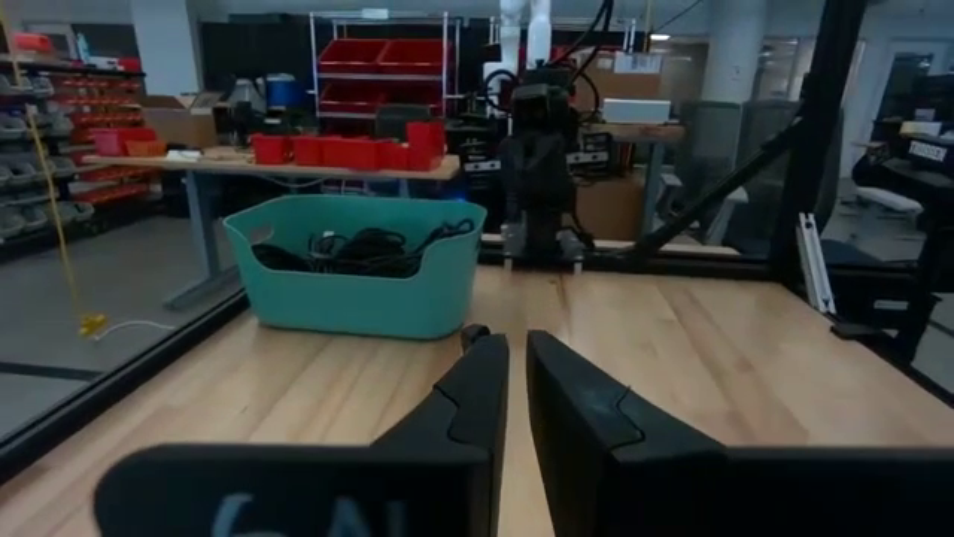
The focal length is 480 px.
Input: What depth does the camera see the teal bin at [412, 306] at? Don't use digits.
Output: Fifty centimetres
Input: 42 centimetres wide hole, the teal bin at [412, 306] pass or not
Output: Yes
